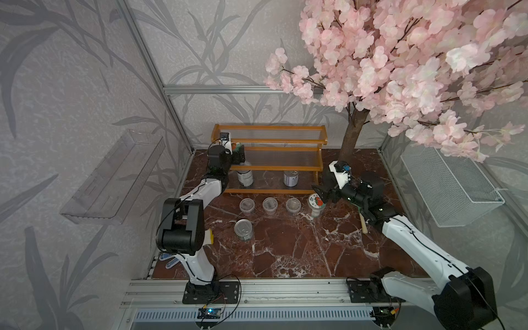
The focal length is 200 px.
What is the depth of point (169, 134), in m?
1.063
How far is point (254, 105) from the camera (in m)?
1.057
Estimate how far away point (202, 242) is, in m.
0.527
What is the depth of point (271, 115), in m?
1.098
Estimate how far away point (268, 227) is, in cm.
91.7
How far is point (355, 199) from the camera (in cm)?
65.6
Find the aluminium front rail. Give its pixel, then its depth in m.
(142, 301), 0.733 m
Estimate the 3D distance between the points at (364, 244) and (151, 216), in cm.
94.9
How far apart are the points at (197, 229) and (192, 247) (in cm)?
4.3
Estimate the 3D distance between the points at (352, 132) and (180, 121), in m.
0.886
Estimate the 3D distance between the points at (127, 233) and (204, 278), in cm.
39.1
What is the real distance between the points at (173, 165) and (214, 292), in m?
0.703
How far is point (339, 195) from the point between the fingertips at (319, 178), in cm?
10.6
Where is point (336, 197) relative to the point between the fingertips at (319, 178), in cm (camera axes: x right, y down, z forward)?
4.0, 6.1, -8.0
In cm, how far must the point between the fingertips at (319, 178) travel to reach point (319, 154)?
21.9
